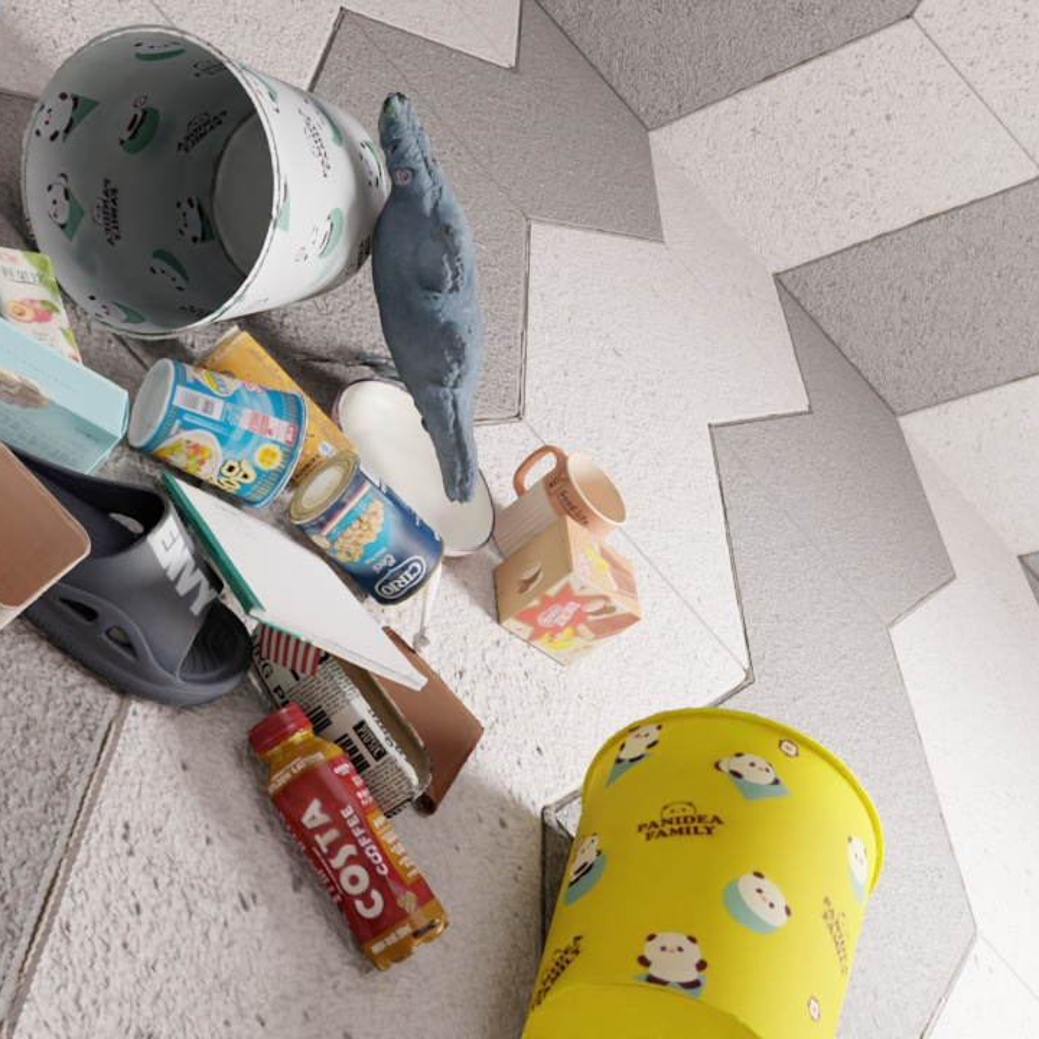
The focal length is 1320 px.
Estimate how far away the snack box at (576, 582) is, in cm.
122.4
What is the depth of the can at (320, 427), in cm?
109.4
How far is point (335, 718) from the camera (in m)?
0.869
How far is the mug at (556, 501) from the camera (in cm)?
129.3
